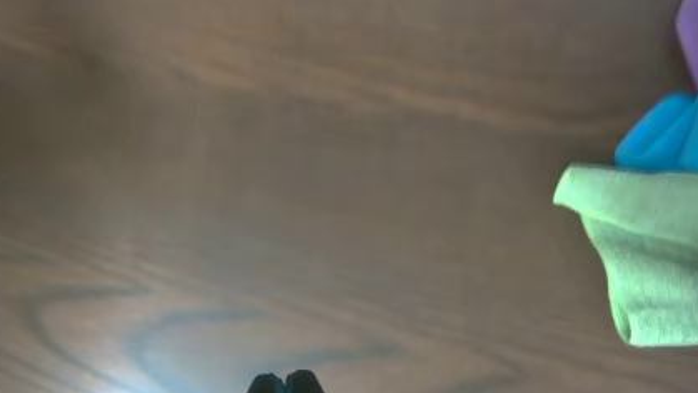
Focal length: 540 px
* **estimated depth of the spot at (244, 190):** 42.8 cm
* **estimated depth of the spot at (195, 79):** 45.7 cm
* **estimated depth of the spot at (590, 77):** 44.8 cm
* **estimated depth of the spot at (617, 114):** 43.9 cm
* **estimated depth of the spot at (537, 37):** 45.9 cm
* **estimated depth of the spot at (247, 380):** 38.8 cm
